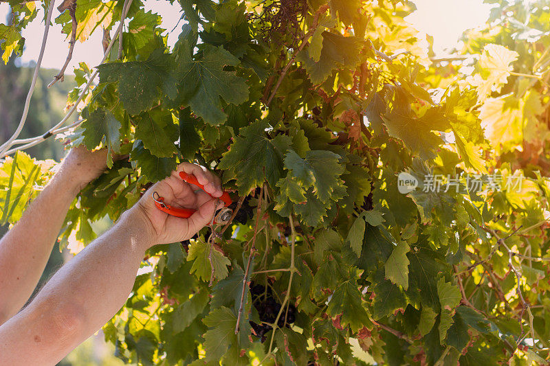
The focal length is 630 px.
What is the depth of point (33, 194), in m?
1.086
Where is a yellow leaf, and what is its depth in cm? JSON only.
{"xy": [493, 69], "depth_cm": 101.3}
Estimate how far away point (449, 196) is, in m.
0.806
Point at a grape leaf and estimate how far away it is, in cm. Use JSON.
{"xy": [209, 82], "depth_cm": 76.3}
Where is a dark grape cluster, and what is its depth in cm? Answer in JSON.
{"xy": [269, 310], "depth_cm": 92.8}
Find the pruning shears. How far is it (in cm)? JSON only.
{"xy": [189, 212], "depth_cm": 87.8}
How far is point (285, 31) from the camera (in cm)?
84.4
